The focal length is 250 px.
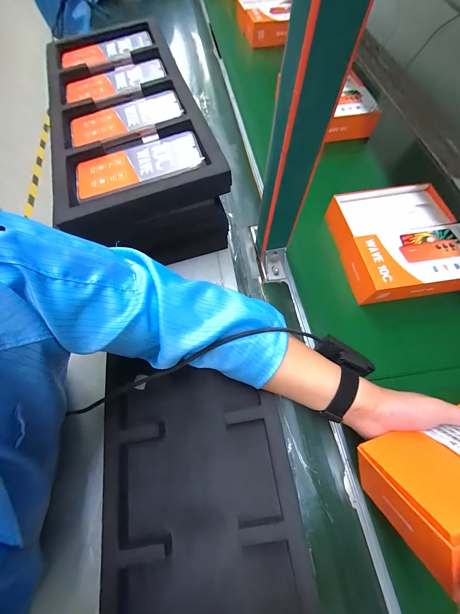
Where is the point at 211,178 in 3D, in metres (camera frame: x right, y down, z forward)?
(-0.023, -0.160, 0.307)

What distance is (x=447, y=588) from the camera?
0.619ft

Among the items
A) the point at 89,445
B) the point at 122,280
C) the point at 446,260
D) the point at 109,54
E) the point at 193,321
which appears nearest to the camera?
the point at 122,280

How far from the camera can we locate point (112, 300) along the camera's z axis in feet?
0.722

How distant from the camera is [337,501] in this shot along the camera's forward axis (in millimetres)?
294

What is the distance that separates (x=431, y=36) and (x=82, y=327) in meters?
1.775

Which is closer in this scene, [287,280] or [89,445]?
[89,445]

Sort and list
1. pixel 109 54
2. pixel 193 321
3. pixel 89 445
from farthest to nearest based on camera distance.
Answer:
pixel 109 54
pixel 89 445
pixel 193 321

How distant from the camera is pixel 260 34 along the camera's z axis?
2.413ft

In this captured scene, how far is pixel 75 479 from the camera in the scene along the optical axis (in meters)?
0.317

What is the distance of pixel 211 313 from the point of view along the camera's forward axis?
266mm

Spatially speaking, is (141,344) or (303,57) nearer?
(303,57)

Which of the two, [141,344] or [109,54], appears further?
[109,54]

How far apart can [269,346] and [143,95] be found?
1.514ft

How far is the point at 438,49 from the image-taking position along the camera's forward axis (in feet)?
3.534

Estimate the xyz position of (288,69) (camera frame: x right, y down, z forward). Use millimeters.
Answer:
(51, -210, 218)

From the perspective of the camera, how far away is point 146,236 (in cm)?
36.5

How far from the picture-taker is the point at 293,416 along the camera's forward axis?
331mm

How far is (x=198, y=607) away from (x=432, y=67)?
6.182ft

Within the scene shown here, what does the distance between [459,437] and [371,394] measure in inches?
3.23

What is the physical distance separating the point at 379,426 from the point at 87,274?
330 mm

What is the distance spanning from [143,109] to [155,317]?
36.8cm

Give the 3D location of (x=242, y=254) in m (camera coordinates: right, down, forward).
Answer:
(0.022, -0.094, 0.444)
